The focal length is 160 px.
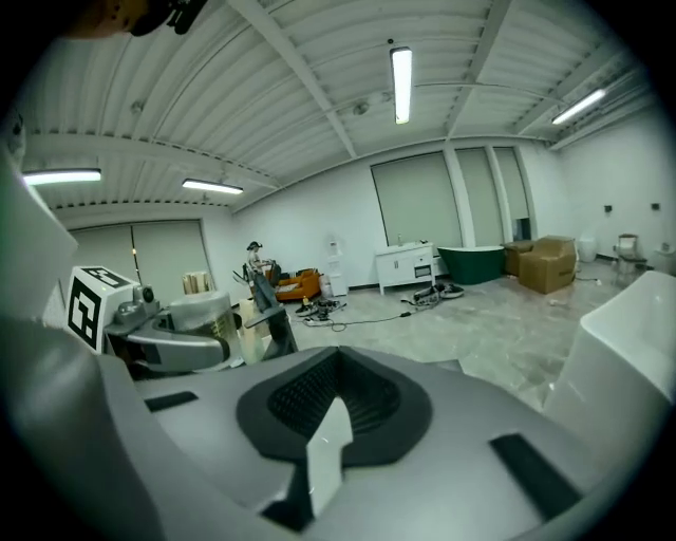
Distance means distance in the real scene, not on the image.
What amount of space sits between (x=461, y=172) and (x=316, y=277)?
3.40 meters

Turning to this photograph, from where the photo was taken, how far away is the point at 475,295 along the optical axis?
67.37 inches

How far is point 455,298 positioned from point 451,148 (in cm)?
263.1

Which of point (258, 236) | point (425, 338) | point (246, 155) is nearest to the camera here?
point (425, 338)

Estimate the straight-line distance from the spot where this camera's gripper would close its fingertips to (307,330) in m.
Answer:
2.05

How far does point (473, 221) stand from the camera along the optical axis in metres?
2.31

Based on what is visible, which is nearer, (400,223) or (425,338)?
(425,338)

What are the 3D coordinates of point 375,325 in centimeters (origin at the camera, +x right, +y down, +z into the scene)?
(41.4, 66.6, 173.9)

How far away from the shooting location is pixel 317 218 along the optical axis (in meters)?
3.17

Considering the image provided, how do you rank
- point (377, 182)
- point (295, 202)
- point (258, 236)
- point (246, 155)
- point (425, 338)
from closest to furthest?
point (425, 338) < point (246, 155) < point (377, 182) < point (295, 202) < point (258, 236)

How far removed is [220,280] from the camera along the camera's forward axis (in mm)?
3400

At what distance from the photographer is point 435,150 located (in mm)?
2242

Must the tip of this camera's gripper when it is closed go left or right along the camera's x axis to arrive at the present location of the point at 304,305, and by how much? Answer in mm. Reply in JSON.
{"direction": "left", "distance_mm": 585}

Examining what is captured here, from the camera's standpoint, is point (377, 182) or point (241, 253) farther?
point (241, 253)

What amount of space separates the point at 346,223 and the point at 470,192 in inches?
95.06

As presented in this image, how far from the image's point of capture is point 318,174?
9.782ft

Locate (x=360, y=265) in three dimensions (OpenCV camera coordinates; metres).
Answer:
(0.415, -0.047, 3.077)

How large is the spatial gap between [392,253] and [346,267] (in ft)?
3.39

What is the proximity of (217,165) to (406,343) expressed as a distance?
3.32 m

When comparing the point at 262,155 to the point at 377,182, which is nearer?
the point at 262,155

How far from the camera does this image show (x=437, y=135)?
6.488 ft

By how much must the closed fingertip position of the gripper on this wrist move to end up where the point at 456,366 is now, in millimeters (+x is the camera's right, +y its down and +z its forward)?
(250, 150, 147)

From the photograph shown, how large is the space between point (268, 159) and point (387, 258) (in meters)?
2.57

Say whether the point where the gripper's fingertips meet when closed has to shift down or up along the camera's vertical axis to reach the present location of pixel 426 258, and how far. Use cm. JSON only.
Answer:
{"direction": "up", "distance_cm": 20.6}

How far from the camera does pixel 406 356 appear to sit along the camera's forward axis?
1158mm

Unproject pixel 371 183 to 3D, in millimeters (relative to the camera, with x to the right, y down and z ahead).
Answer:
(596, -1592, 2741)

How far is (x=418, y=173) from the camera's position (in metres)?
2.49
